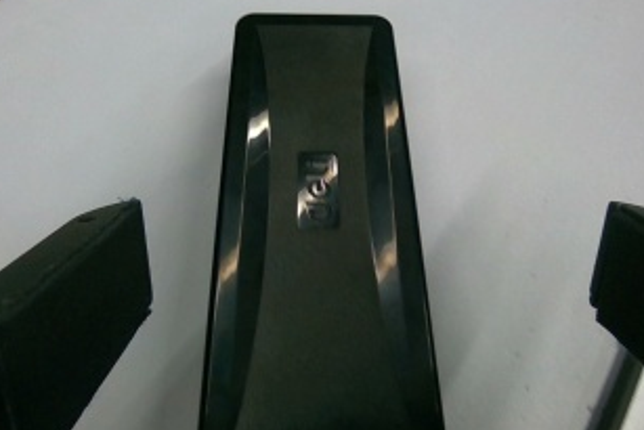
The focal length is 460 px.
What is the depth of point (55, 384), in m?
0.06
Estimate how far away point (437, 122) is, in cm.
16.7
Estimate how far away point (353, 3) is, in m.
0.19
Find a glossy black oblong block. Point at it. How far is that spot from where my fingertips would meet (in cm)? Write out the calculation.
Where the fingertips would meet: at (368, 217), depth ≈ 11.4 cm
Glossy black oblong block: at (326, 250), depth ≈ 11.1 cm
Ahead = object depth − fingertip depth = 11.1 − 11.4 = -0.3 cm
Right of the fingertips ≈ -1.0 cm
Down from the fingertips ≈ 0.8 cm
Straight-line distance = √(ahead² + right² + down²) = √((-0.3)² + (-1.0)² + 0.8²) = 1.3 cm
